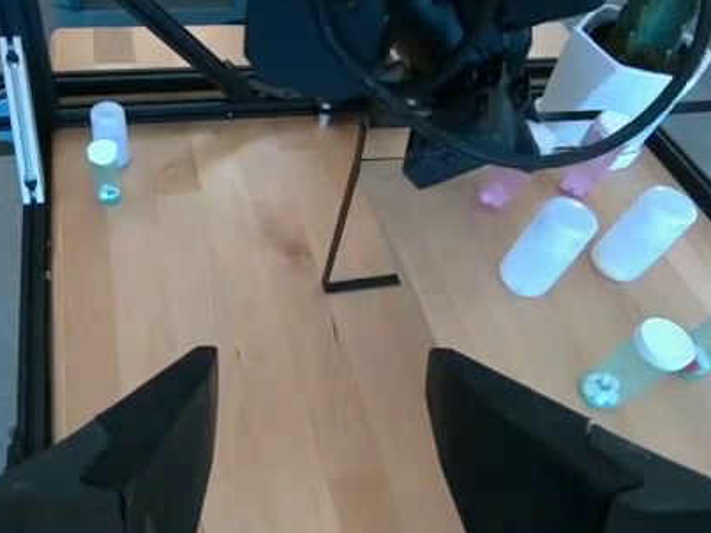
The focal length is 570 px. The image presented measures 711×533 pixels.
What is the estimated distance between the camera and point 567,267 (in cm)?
37.5

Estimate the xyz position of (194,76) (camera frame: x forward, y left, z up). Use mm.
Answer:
(638, 183, 217)

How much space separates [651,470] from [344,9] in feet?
0.711

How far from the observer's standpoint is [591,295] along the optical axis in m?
0.396

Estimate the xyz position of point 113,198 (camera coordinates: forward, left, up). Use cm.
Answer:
(53.4, 23.5, 6.6)

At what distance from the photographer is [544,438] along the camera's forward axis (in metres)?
0.075

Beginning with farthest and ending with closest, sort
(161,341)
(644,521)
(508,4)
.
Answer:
1. (161,341)
2. (508,4)
3. (644,521)

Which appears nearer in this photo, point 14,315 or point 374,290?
point 374,290

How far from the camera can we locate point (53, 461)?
5.8 centimetres

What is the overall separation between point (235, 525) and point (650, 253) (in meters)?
0.326

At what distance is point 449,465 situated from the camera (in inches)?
4.10

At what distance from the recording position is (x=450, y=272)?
38.1cm

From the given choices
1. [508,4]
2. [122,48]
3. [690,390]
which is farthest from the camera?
[122,48]

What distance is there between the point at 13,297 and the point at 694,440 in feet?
4.421

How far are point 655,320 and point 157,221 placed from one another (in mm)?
413

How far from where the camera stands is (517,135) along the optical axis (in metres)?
0.335

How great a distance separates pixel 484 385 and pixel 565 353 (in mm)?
292

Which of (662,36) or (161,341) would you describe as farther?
(662,36)

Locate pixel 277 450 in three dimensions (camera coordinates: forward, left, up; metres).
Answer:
(0.429, 0.059, -0.140)

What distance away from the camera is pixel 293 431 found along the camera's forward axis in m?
0.441

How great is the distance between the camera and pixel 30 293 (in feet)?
1.498

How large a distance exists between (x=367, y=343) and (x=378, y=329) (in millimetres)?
18

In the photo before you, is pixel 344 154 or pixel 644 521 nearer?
pixel 644 521
